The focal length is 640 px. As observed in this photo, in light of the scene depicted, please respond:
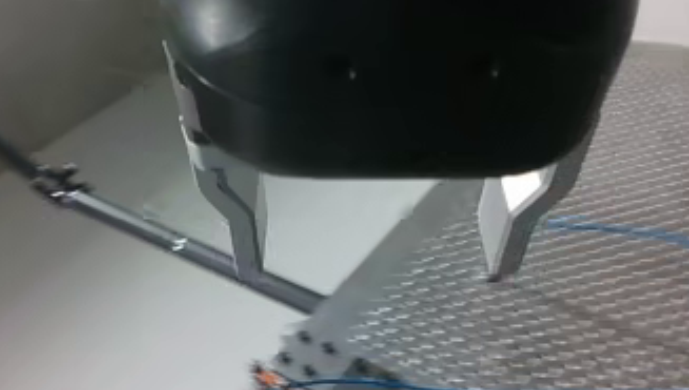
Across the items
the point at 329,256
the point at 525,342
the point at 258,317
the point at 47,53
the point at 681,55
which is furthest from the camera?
the point at 47,53

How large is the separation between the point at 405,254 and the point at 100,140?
2120 millimetres

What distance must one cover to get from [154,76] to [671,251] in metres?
2.643

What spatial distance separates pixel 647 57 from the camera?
36.48 inches

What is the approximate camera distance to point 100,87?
108.26 inches

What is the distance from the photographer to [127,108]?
270.7 centimetres

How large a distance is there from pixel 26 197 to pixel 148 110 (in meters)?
0.602

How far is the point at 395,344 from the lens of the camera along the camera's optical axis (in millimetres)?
602

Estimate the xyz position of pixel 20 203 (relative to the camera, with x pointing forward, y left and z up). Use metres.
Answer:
(2.273, 1.162, -0.030)

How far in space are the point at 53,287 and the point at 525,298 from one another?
5.287 feet

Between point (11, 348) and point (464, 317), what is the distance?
1489 millimetres

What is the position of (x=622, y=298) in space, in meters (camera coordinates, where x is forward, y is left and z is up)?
(0.600, -0.258, -0.096)

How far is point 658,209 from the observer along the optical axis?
68.2 centimetres

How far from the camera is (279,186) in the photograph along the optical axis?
81.16 inches

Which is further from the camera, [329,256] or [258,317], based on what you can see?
[329,256]

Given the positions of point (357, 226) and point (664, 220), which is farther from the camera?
point (357, 226)

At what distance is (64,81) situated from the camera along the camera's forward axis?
262.2 centimetres

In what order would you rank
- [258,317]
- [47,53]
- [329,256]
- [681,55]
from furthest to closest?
1. [47,53]
2. [329,256]
3. [258,317]
4. [681,55]

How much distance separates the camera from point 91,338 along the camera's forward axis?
1.653 metres

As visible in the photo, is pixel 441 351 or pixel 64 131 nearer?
pixel 441 351

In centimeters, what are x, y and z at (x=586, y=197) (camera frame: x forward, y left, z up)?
(71.8, -26.8, -0.3)

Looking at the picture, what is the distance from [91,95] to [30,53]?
30.2cm

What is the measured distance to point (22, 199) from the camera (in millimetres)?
2297
